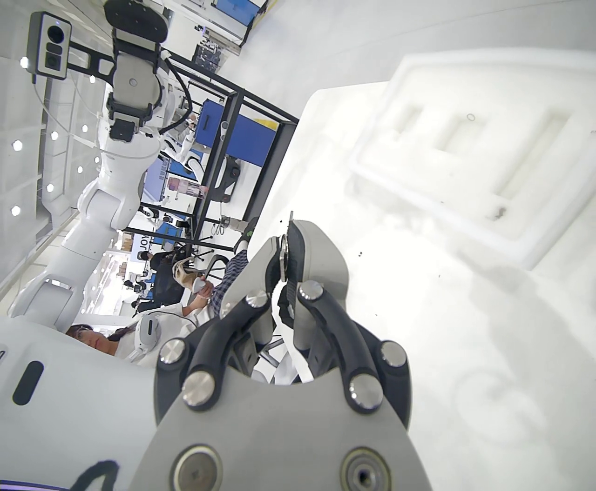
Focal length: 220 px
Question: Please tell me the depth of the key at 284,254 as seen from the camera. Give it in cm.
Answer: 11.7 cm

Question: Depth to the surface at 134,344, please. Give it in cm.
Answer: 83.9 cm

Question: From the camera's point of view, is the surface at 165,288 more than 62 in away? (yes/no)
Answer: yes

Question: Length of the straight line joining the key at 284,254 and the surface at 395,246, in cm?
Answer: 28.6 cm

